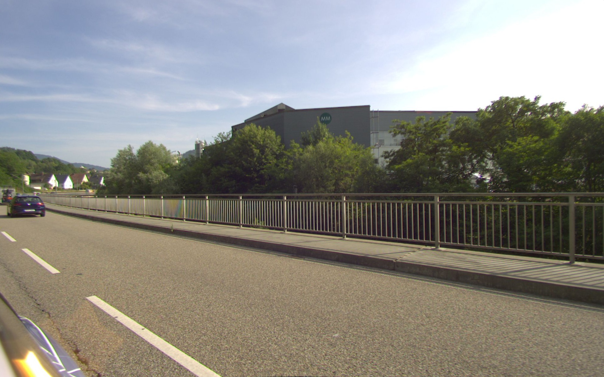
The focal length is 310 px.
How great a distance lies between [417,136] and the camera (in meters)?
31.2

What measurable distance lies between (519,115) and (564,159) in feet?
36.4

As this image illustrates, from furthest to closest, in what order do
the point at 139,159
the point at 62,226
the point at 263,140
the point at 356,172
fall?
the point at 139,159, the point at 263,140, the point at 356,172, the point at 62,226

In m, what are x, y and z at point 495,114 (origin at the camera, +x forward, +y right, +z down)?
(30.43, 19.18, -6.88)

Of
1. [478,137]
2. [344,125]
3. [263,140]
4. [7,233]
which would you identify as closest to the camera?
[7,233]

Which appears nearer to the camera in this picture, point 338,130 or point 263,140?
point 263,140

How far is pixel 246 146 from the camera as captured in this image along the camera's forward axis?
4921 centimetres

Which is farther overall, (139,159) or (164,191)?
(139,159)

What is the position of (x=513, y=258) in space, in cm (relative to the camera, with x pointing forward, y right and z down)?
(2580, 1781, 569)

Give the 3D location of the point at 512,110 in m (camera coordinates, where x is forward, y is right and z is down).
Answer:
(30.73, 21.06, -7.36)

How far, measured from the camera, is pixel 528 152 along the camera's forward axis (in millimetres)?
25755

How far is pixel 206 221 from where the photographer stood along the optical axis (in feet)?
42.3

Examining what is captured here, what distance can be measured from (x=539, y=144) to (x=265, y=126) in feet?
142

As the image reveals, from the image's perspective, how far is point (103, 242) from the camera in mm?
9955

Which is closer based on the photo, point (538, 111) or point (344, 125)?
point (538, 111)

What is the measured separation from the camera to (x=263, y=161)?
4682 cm

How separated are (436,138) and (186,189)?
39.1 m

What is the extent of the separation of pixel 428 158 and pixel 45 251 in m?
28.9

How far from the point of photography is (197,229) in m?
11.6

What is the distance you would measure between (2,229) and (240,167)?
36624mm

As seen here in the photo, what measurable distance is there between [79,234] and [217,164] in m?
47.8

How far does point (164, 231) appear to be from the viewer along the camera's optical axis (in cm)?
1216

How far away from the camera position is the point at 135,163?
69.0 metres
